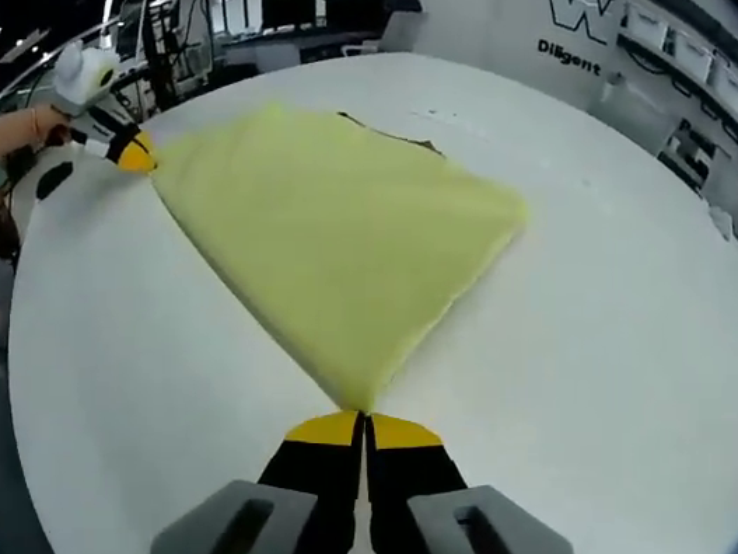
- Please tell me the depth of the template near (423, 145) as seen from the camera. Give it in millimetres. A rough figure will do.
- Approx. 276 millimetres
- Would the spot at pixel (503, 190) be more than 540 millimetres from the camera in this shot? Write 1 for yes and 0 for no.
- 0
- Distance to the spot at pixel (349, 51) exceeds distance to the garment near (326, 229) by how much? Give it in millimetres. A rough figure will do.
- Approx. 1564 millimetres
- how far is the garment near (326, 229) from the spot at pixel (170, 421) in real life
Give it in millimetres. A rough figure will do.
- Approx. 145 millimetres
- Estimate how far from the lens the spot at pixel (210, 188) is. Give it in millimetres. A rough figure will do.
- Approx. 224 millimetres
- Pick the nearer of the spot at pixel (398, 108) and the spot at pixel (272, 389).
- The spot at pixel (272, 389)
